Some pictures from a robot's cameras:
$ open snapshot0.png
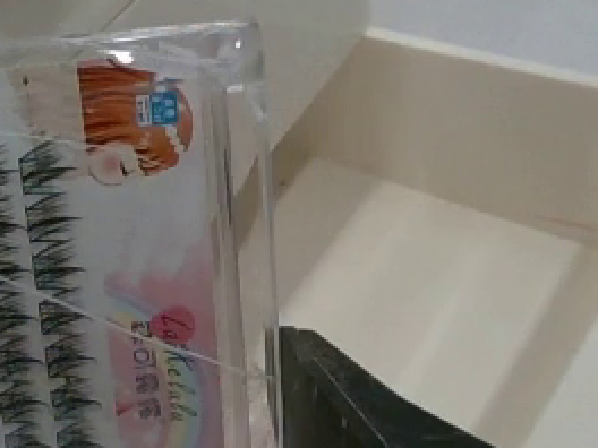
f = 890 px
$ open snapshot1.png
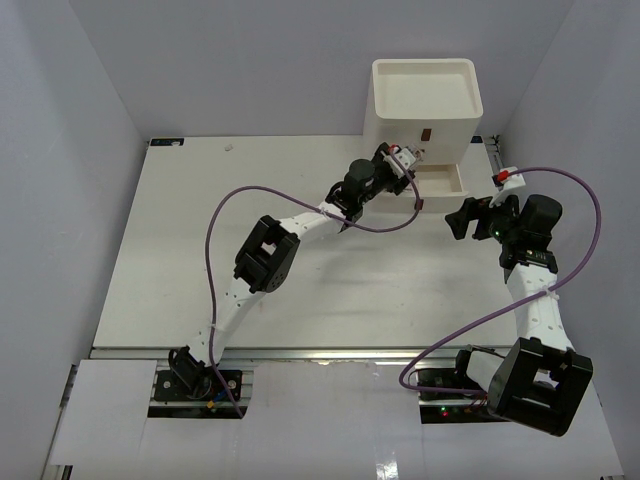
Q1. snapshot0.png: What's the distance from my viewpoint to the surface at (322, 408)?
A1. Roughly 0.117 meters.

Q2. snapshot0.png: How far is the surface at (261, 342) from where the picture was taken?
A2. Its depth is about 0.134 meters.

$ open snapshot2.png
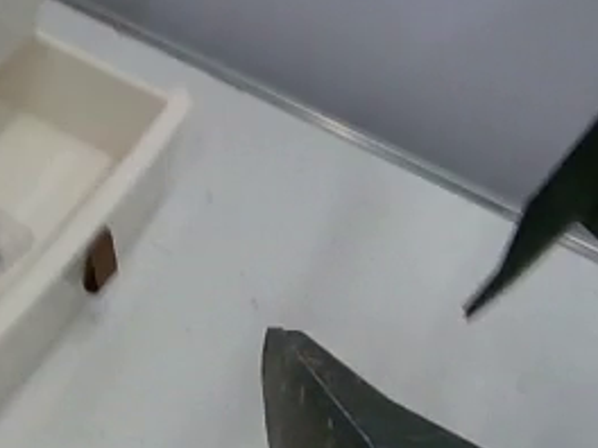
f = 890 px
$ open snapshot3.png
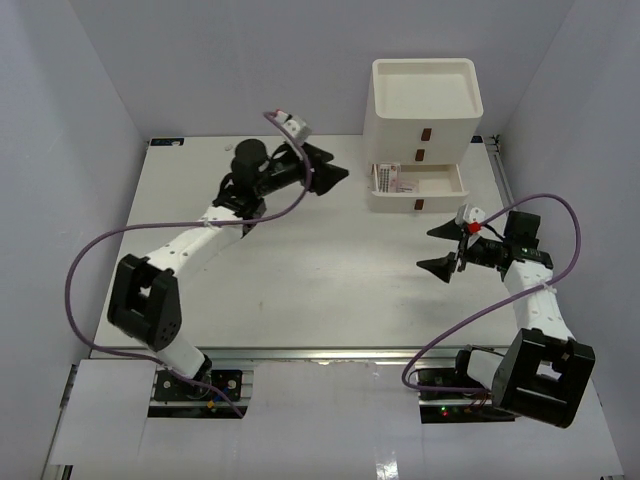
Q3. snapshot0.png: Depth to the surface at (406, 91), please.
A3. The camera is 0.309 meters from the surface at (406, 91).

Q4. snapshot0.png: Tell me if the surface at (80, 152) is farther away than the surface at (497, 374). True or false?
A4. false

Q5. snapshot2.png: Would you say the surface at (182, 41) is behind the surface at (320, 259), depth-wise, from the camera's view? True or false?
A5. true

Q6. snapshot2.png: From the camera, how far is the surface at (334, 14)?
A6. Estimated at 0.736 meters.

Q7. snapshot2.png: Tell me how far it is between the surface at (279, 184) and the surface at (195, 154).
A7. I get 0.064 meters.

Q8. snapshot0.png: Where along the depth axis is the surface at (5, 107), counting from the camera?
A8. Approximately 0.115 meters.

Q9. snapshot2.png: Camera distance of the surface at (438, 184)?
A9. It's roughly 0.722 meters from the lens.

